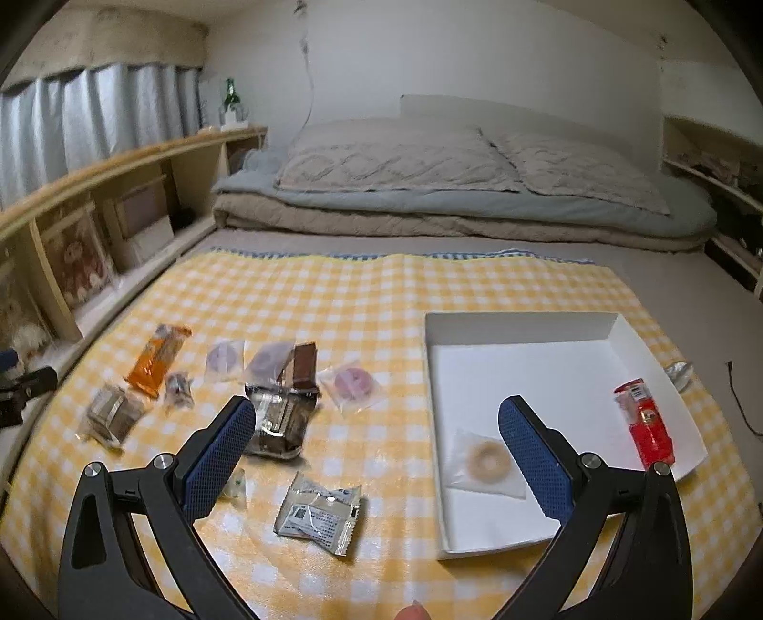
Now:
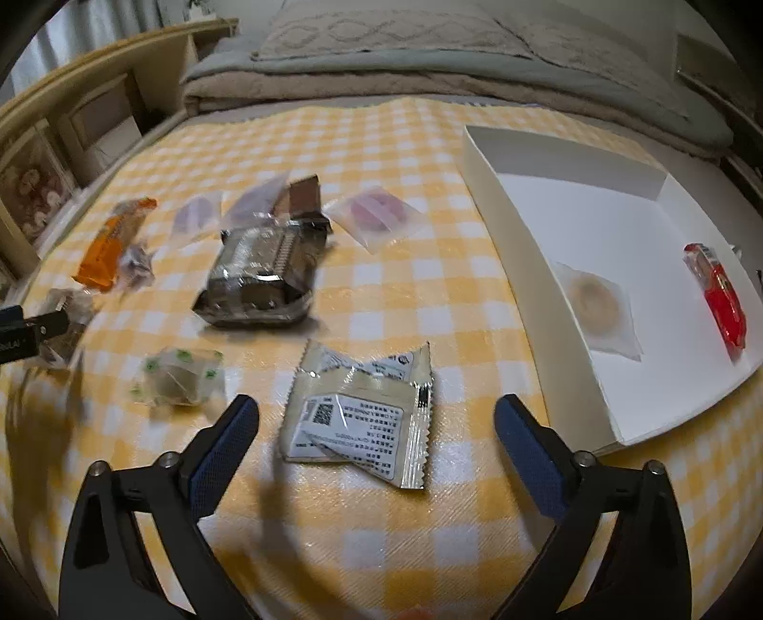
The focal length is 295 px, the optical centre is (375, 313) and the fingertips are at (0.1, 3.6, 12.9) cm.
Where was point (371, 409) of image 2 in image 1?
[325, 515]
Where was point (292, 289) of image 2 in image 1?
[290, 443]
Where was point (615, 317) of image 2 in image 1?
[507, 469]
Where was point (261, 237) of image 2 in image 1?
[272, 402]
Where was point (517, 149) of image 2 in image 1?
[468, 327]
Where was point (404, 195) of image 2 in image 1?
[374, 369]
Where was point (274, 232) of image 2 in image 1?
[281, 399]
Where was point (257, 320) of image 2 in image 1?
[267, 455]
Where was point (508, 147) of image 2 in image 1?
[460, 327]
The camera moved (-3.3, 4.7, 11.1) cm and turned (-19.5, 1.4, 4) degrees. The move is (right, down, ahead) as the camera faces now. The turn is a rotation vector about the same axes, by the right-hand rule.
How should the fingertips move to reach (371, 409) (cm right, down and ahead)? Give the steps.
In image 1: (325, 515)
Lens distortion: too large to triangulate
Depth ≈ 11.2 cm
Right of the camera ≈ -0.1 cm
Down from the camera ≈ 3.8 cm
Offset = (right, down, depth) − fingertips = (-0.1, 3.8, 11.2) − (0.1, 3.6, 12.9) = (-0.2, 0.2, -1.7) cm
Between the fingers? yes
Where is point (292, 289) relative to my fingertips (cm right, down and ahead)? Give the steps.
In image 1: (290, 443)
Lens distortion: too large to triangulate
Depth ≈ 15.1 cm
Right of the camera ≈ -4.4 cm
Down from the camera ≈ -1.3 cm
Offset = (right, down, depth) − fingertips = (-4.4, -1.3, 15.1) − (0.1, 3.6, 12.9) = (-4.5, -4.9, 2.2) cm
Between the fingers? no
